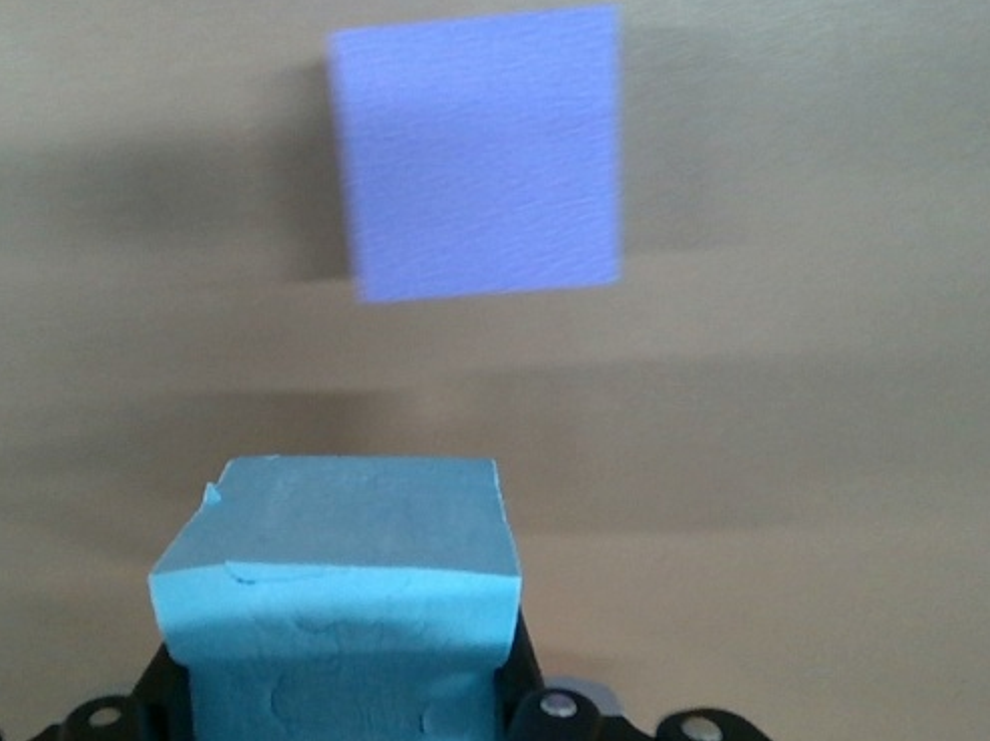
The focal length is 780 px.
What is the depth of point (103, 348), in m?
0.243
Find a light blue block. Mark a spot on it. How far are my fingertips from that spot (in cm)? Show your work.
Where the fingertips would meet: at (353, 647), depth: about 16.4 cm
Light blue block: at (334, 597), depth: about 13.4 cm
Forward = object depth - fingertip depth = 13.4 - 16.4 = -3.0 cm
Right of the fingertips: about -0.1 cm
Down from the fingertips: about -2.0 cm
Straight-line distance = sqrt(forward^2 + right^2 + down^2) = sqrt((-3.0)^2 + (-0.1)^2 + (-2.0)^2) = 3.6 cm
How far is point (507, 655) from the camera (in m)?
0.135
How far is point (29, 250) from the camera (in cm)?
23.3
